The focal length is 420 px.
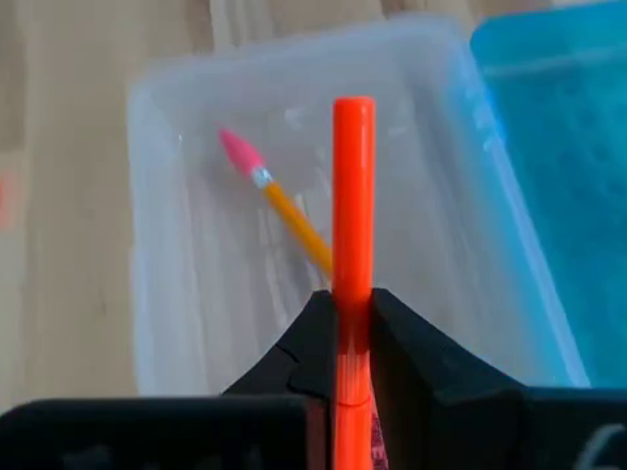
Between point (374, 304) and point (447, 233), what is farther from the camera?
point (447, 233)

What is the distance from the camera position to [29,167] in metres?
0.19

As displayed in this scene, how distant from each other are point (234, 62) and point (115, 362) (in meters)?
0.13

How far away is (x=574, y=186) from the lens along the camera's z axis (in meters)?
0.18

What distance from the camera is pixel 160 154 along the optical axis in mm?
171

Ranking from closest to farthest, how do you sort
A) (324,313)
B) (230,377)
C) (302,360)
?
(302,360) < (324,313) < (230,377)

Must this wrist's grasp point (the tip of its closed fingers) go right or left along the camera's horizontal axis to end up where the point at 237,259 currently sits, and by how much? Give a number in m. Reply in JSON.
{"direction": "left", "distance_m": 0.042}

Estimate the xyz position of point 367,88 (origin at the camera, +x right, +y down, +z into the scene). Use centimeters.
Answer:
(2.4, -6.4, 18.5)

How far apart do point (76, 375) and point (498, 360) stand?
163mm

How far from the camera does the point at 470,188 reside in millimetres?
182

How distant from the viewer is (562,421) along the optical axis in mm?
35

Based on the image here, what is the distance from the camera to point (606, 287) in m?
0.17

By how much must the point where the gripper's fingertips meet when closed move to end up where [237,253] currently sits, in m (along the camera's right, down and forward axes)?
(-0.042, -0.011, 0.068)

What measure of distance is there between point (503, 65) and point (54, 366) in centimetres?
23.2

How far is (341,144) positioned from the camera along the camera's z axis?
0.09 meters

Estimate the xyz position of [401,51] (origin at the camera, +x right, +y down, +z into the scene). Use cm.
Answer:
(3.6, -7.5, 17.1)

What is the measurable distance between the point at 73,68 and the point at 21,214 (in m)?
0.08

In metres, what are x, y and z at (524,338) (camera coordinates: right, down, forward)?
(0.082, 0.040, 0.163)

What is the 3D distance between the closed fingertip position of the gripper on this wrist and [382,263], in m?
0.07

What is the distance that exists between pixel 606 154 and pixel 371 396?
6.49 inches

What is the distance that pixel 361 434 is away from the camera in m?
0.10

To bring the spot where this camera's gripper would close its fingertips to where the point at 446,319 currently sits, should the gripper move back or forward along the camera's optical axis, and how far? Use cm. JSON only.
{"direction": "forward", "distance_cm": 5.7}

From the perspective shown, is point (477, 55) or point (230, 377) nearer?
point (230, 377)

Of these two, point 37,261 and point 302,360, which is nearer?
point 302,360

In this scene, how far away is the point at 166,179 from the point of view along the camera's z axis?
0.17 meters

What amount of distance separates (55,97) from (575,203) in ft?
0.80

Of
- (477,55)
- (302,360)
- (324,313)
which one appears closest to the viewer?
(302,360)
